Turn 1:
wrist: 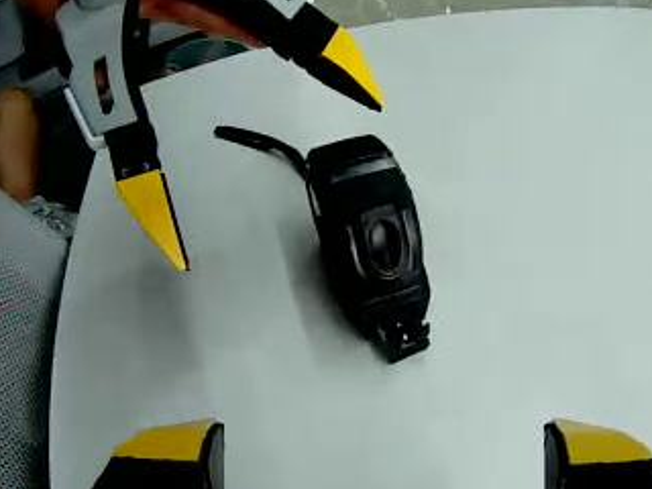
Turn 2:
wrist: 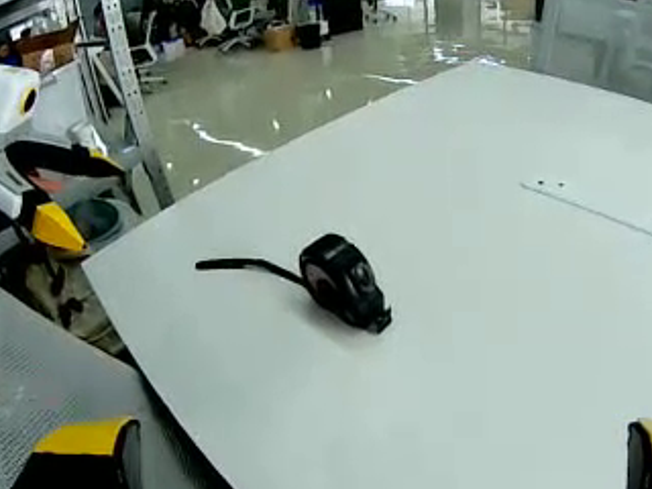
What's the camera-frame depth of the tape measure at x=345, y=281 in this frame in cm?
approx. 42.8 cm
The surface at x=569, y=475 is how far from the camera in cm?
approx. 28.1 cm
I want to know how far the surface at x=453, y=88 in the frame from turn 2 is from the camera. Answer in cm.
approx. 98.9 cm
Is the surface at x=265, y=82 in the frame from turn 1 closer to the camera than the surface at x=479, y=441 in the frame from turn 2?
no
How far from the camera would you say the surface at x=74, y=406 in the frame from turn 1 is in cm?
approx. 21.7 cm
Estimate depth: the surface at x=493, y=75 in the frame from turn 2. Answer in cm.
approx. 104.4 cm
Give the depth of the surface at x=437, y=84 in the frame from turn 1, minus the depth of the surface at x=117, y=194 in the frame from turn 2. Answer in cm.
-123.9 cm
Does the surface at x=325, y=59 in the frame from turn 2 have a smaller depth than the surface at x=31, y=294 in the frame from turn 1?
no
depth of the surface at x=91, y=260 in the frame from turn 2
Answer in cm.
approx. 63.5 cm
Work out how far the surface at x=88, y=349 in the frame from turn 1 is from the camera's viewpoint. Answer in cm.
approx. 24.4 cm
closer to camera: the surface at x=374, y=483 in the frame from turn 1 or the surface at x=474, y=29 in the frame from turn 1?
the surface at x=374, y=483 in the frame from turn 1
